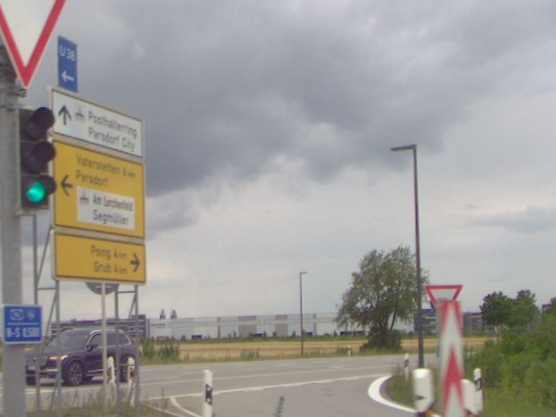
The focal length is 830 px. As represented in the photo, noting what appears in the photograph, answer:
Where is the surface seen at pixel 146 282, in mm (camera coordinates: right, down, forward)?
(-1875, 996, 11724)

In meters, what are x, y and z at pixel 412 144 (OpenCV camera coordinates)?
(3.77, -1.74, 26.11)

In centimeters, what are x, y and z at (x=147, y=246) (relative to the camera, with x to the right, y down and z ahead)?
(-189, 50, 1190)

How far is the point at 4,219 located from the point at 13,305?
2.61 feet

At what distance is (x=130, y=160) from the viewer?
11.7 metres

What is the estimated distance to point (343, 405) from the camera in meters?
20.5

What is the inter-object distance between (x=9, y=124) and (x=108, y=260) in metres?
3.52

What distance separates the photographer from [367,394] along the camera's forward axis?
2494cm

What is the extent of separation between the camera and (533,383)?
22081 millimetres

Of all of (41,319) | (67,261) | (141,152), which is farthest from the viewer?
(141,152)

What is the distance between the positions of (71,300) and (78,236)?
2.87 meters

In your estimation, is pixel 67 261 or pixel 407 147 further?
pixel 407 147

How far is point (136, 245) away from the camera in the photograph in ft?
37.7

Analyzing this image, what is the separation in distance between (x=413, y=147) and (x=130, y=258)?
1586cm

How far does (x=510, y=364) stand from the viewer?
29121 mm

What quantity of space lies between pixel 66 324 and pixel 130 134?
15.2ft

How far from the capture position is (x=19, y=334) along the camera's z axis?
7343 mm

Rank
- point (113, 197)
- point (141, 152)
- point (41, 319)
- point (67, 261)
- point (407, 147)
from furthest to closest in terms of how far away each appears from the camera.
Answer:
point (407, 147), point (141, 152), point (113, 197), point (67, 261), point (41, 319)

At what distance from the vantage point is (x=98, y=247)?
1069 cm

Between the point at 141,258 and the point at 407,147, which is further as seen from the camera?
the point at 407,147

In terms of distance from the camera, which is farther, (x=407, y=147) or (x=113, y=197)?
(x=407, y=147)

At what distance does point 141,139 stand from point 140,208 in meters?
0.96

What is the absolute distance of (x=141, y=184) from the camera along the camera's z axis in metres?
11.7
